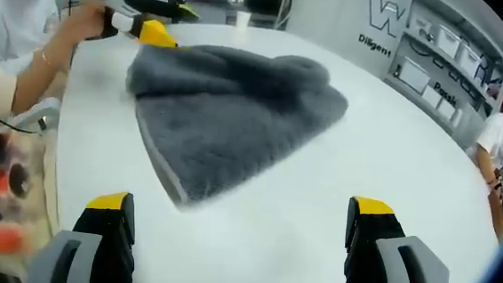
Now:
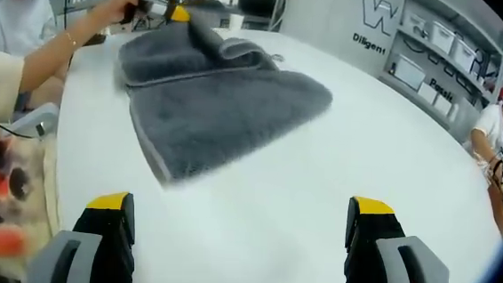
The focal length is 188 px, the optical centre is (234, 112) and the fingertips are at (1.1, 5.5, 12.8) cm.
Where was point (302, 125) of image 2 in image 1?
[320, 134]
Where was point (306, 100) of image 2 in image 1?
[323, 108]
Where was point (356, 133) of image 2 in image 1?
[366, 138]
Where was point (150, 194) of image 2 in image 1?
[158, 205]
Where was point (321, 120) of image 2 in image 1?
[337, 128]
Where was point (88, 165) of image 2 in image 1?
[91, 170]
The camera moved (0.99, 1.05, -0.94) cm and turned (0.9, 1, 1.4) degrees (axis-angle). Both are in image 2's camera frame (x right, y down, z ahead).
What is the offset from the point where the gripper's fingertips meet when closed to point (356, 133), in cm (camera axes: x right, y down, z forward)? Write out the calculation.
Match in image 1: (366, 138)
Lens distortion: too large to triangulate
Estimated depth ≈ 28.8 cm
Right of the camera ≈ 22.2 cm
Down from the camera ≈ 3.8 cm
Offset = (right, down, depth) − fingertips = (22.2, 3.8, 28.8) − (1.1, 5.5, 12.8) = (21.1, -1.7, 16.0) cm
If I closed now, would that point be between the fingertips? no
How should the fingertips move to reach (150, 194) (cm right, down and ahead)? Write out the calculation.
Match in image 1: (158, 205)
Lens distortion: too large to triangulate
Estimated depth ≈ 14.2 cm
Right of the camera ≈ -7.3 cm
Down from the camera ≈ 7.2 cm
Offset = (right, down, depth) − fingertips = (-7.3, 7.2, 14.2) − (1.1, 5.5, 12.8) = (-8.4, 1.7, 1.4) cm
If I closed now, would that point be between the fingertips? no
